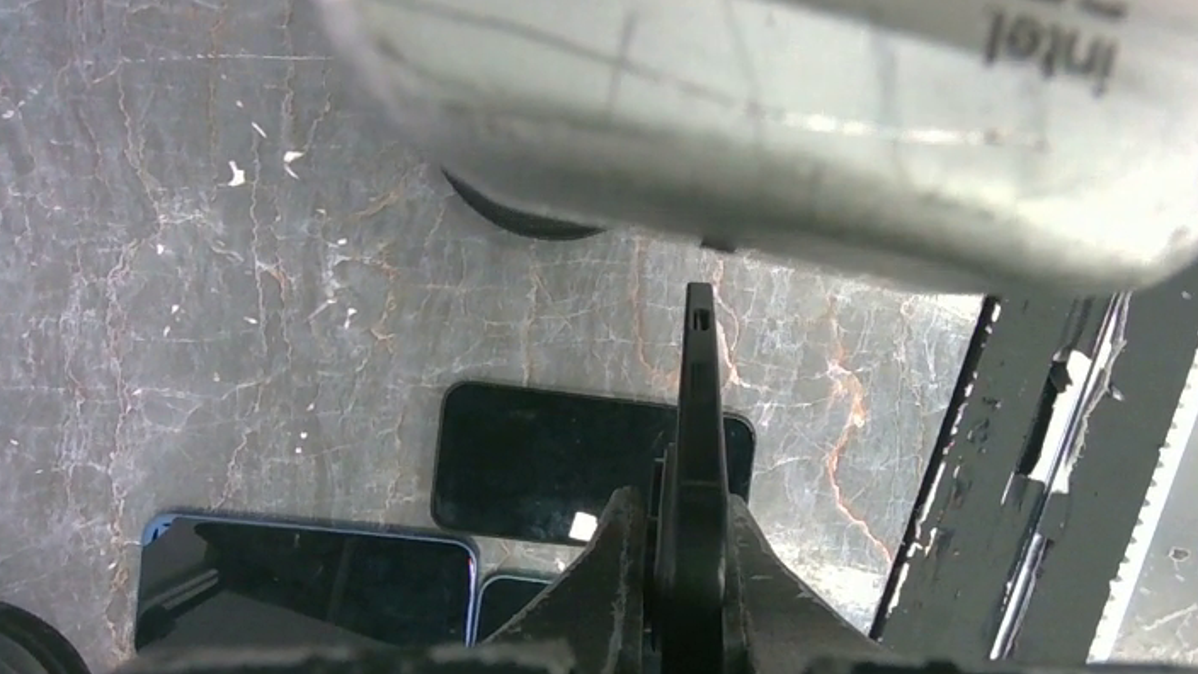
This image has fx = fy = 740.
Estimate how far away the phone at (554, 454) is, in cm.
34.5
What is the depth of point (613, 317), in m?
0.348
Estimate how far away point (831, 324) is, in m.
0.362
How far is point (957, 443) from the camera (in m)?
0.375
